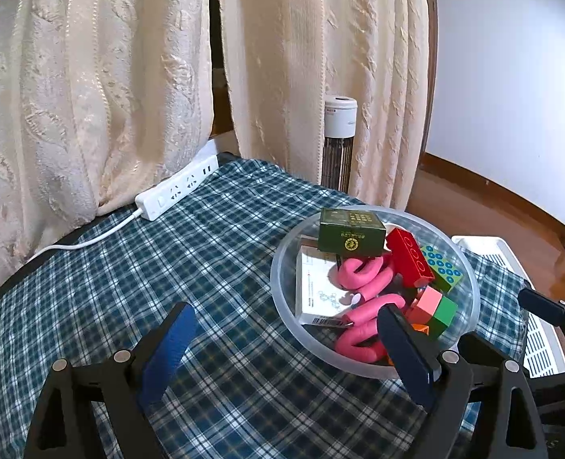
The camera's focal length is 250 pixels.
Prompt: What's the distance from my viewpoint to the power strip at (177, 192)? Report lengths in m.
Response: Roughly 0.409 m from the viewpoint.

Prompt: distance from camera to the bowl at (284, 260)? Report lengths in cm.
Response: Depth: 25.1 cm.

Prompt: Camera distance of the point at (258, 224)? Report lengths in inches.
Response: About 13.7 in from the camera.

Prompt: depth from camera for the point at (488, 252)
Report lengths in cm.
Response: I'd estimate 45.0 cm.

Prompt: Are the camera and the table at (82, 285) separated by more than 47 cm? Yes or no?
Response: No.

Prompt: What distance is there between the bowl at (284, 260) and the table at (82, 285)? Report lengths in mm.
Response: Just about 293 mm.

